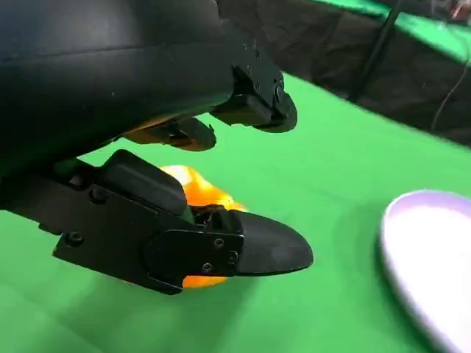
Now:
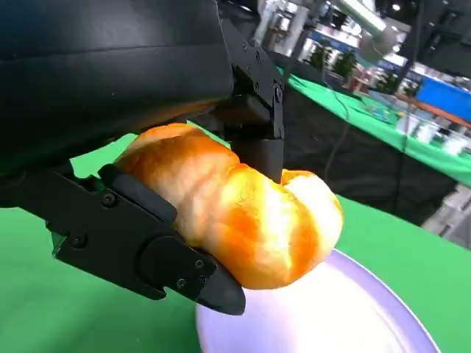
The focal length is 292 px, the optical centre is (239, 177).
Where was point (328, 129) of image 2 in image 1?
[440, 74]
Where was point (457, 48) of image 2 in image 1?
out of view
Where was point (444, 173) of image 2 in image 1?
out of view
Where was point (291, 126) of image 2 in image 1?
[395, 74]
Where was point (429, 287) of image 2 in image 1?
out of view
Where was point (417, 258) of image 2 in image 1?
out of view
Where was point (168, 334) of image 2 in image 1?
[360, 283]
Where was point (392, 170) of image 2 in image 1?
out of view
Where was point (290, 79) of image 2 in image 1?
[398, 19]
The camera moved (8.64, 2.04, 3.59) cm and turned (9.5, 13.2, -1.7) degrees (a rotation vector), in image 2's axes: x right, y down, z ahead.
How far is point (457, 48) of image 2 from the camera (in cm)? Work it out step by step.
In image 1: out of view, so can't triangulate
Depth by eye ≈ 193.2 cm
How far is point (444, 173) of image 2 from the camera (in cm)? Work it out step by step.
In image 1: out of view, so can't triangulate
Depth by eye ≈ 84.9 cm
